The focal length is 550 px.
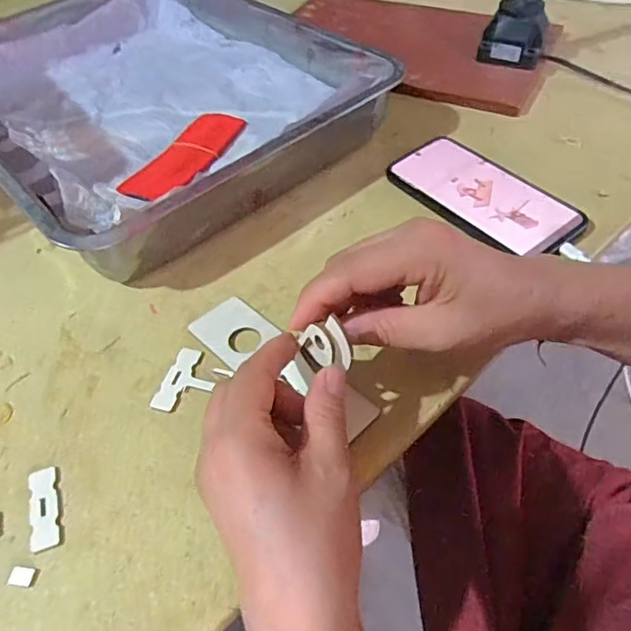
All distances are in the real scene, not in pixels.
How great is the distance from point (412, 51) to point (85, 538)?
0.60 metres

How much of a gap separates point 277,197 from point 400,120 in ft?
0.55

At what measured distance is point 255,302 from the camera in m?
0.41

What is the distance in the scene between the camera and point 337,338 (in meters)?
0.29

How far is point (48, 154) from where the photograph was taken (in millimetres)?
519

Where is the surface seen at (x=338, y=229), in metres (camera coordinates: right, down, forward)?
(0.019, -0.072, 0.459)

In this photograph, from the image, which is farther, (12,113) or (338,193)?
(12,113)

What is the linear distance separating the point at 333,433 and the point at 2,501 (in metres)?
0.21

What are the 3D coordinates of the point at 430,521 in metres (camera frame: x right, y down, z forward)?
(0.106, 0.190, 0.505)

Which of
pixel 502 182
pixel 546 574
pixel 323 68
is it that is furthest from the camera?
pixel 323 68

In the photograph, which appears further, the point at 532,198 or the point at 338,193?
the point at 338,193

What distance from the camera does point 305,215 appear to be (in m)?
0.48

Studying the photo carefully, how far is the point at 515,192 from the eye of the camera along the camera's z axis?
45.6 centimetres

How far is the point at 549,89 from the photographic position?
57.5 centimetres

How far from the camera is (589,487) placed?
463 millimetres

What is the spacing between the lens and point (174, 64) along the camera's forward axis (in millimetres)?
656

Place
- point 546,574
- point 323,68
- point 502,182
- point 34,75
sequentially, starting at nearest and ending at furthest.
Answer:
point 546,574 < point 502,182 < point 323,68 < point 34,75

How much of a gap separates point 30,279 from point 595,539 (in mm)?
490

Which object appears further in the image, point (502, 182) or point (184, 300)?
point (502, 182)

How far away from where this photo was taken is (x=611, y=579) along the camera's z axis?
0.39m

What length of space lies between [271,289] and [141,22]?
48.3cm

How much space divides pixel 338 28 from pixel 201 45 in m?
0.17

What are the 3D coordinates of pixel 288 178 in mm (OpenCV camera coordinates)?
(-24, -123, 491)
